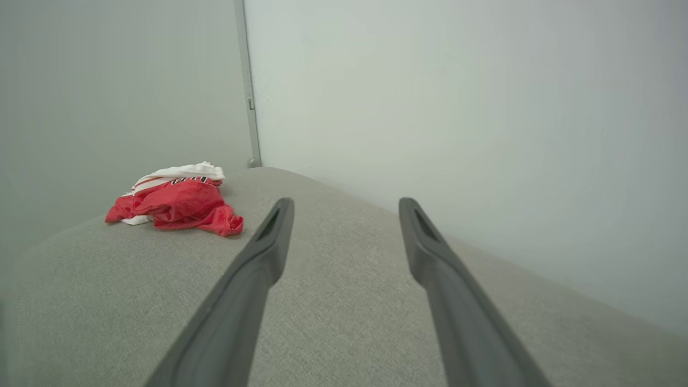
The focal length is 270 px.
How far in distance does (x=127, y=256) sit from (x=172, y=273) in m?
0.088

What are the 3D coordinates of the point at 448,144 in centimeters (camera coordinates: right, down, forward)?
(23.2, -10.0, 57.0)

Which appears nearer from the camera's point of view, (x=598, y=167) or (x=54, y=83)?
(x=598, y=167)

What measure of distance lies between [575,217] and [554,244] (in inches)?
2.58

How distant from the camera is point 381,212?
53.1 cm

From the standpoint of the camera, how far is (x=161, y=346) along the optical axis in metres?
0.253

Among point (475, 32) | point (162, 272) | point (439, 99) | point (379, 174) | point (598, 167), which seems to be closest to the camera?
point (162, 272)

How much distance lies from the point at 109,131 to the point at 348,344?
806 millimetres

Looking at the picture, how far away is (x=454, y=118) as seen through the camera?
547 mm

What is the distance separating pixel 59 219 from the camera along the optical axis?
25.15 inches

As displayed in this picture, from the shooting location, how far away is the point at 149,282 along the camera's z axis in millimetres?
319

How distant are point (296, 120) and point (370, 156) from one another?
0.298 m

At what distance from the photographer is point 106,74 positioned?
0.633m

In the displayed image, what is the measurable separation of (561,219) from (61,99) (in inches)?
43.64

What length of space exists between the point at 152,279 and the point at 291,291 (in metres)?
0.180

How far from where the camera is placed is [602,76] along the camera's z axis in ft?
1.270

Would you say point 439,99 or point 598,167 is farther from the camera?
point 439,99

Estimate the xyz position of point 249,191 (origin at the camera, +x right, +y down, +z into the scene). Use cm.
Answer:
(-19.5, 0.2, 55.2)

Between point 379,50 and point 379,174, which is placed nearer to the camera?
point 379,50

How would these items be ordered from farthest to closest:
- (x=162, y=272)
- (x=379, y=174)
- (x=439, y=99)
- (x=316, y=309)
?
(x=379, y=174) → (x=439, y=99) → (x=162, y=272) → (x=316, y=309)

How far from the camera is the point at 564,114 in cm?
43.2

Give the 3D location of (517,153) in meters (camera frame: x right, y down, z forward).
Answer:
(0.335, -0.070, 0.491)

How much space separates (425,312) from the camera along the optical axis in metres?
0.298
